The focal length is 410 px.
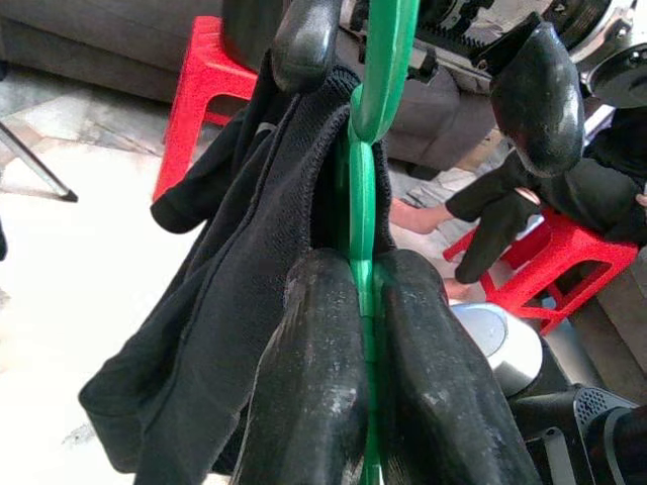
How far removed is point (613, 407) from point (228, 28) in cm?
88.9

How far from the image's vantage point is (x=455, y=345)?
6.2cm

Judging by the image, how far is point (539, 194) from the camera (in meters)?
1.065

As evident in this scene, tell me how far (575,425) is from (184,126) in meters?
0.884

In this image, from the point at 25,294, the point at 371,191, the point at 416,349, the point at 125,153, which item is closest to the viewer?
the point at 416,349

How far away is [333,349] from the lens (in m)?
0.060

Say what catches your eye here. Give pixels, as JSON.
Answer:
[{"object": "green hanger", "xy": [379, 61]}, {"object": "black garment", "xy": [243, 294]}]

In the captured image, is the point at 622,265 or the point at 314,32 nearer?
the point at 314,32

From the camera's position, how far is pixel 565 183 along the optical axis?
1.028 m

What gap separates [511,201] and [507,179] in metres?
0.058

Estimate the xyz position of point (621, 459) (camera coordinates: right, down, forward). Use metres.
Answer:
(0.195, 0.142, 0.273)

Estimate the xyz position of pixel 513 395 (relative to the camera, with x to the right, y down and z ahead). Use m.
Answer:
(0.160, 0.130, 0.354)

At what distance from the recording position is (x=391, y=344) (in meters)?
0.064

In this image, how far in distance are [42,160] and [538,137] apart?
1.190 meters

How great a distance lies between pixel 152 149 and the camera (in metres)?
1.169

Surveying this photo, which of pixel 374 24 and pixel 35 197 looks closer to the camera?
pixel 374 24

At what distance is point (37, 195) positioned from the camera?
0.943m

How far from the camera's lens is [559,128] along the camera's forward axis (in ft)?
0.369
